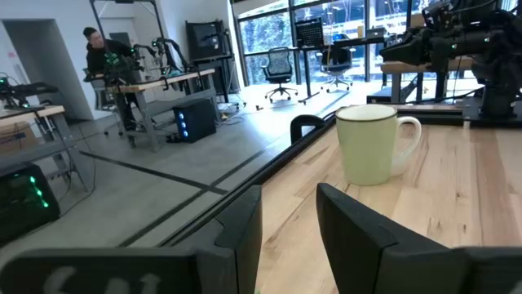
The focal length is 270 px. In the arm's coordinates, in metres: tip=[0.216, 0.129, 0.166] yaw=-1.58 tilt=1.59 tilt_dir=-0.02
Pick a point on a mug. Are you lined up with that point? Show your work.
Mug: pixel (369, 122)
Spot straight below the gripper: below the image
Offset right in the image ~ 0.139 m
Offset up in the image ~ 0.284 m
Image right, in the arm's axes = (cos(yaw), sin(yaw)) = (cos(-1.58), sin(-1.58)) = (-0.009, -1.000)
Image up, in the arm's axes = (-sin(yaw), cos(yaw)) = (1.000, -0.009)
Move = offset right * image right + offset up * image up = 0.139 * (-0.009, -1.000) + 0.284 * (1.000, -0.009) = (0.283, -0.142) m
New position = tip + move = (0.216, 0.129) + (0.283, -0.142) = (0.499, -0.013) m
Length of the move = sqrt(0.283**2 + (-0.142)**2) = 0.317 m
Lined up (within 0.02 m)? 0.317 >= 0.02, so no
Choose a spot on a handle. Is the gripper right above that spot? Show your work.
Handle: pixel (400, 160)
Spot straight below the gripper: below the image
Offset right in the image ~ 0.225 m
Offset up in the image ~ 0.356 m
Image right, in the arm's axes = (cos(yaw), sin(yaw)) = (cos(-1.58), sin(-1.58)) = (-0.009, -1.000)
Image up, in the arm's axes = (-sin(yaw), cos(yaw)) = (1.000, -0.009)
Move = offset right * image right + offset up * image up = 0.225 * (-0.009, -1.000) + 0.356 * (1.000, -0.009) = (0.354, -0.228) m
New position = tip + move = (0.216, 0.129) + (0.354, -0.228) = (0.570, -0.099) m
Length of the move = sqrt(0.354**2 + (-0.228)**2) = 0.421 m
Lined up (within 0.02 m)? 0.421 >= 0.02, so no
